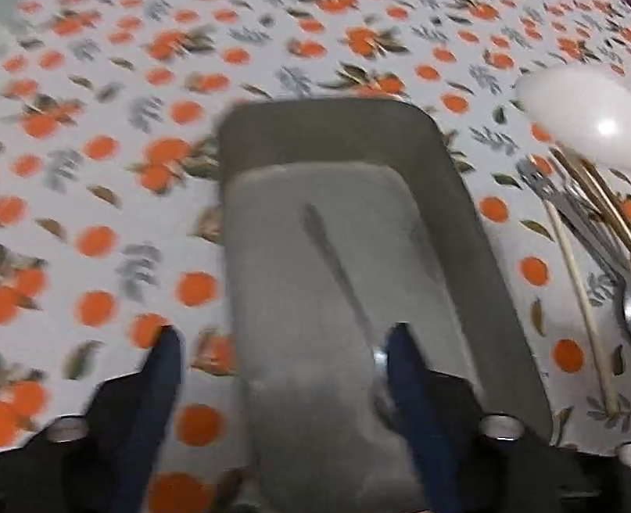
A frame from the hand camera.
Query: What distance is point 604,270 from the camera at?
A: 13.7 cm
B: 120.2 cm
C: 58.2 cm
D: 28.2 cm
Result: D: 28.2 cm
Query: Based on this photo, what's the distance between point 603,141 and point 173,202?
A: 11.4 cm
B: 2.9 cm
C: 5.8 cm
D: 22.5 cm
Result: D: 22.5 cm
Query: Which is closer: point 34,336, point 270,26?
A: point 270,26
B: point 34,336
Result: B: point 34,336
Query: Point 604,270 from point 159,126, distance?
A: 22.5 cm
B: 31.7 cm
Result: B: 31.7 cm
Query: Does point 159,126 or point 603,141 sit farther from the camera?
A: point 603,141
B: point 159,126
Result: B: point 159,126
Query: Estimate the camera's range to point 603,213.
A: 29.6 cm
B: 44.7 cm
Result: A: 29.6 cm
